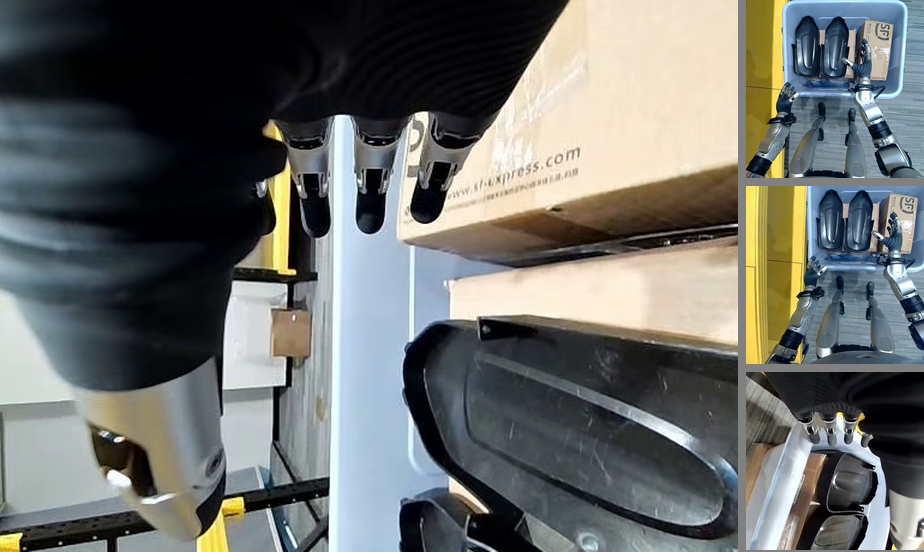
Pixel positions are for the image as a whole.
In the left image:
Depth to point (478, 63), please.
=> It's 77 mm away.
what is distance between point (91, 348) and point (121, 456)
=> About 23 mm.
depth from camera for point (228, 259)
=> Point (228, 259) sits about 61 mm away.
Do you think point (528, 439) or point (91, 348) is closer to the camera?
=> That would be point (91, 348).
Is point (625, 198) nearer than 110 mm to the camera or not? (Y/N)
=> N
What's the distance between point (646, 22) and point (625, 198)?
=> ~82 mm
Depth estimate for point (121, 456), please.
=> The camera is 63 mm from point (121, 456).
Depth to point (646, 22), please.
=> About 187 mm.
